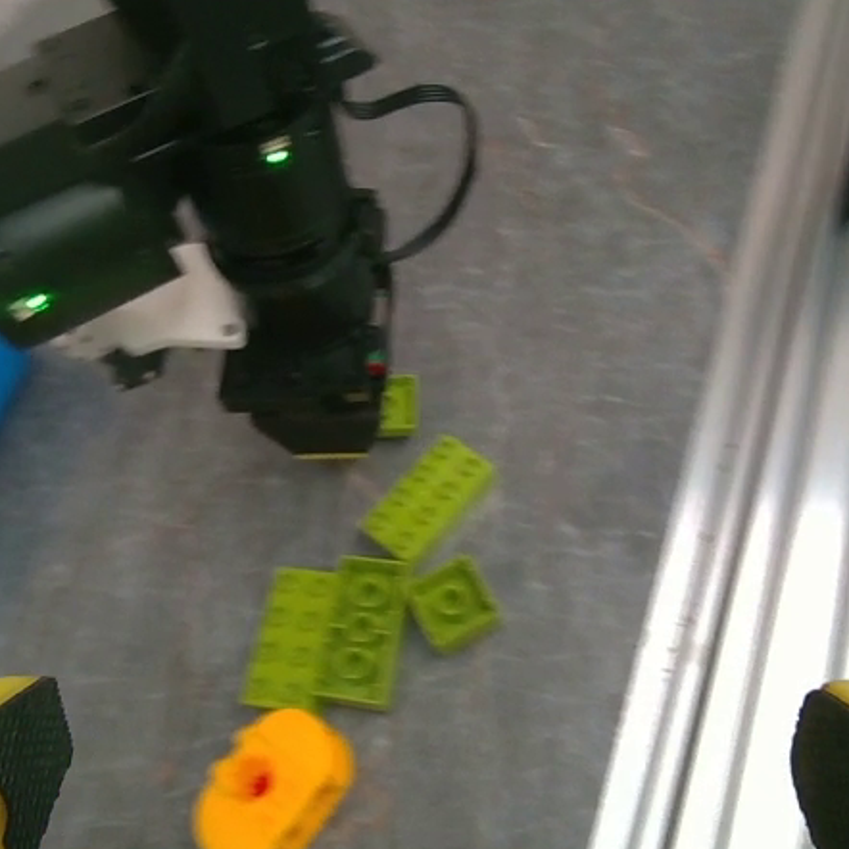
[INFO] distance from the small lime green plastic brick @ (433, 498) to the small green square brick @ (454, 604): 5.2 centimetres.
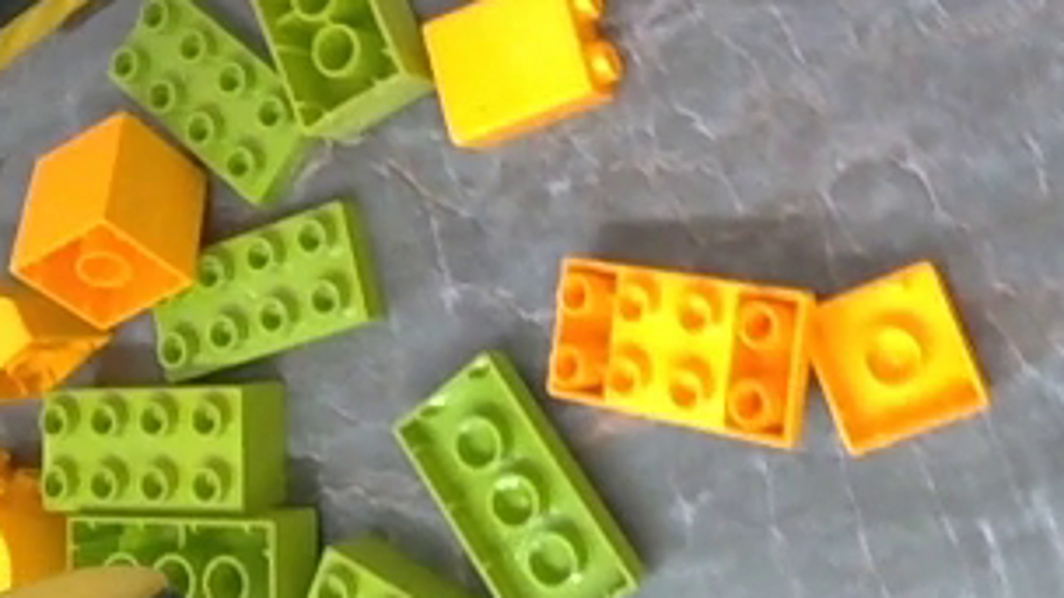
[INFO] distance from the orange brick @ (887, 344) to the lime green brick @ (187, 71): 19.9 centimetres.
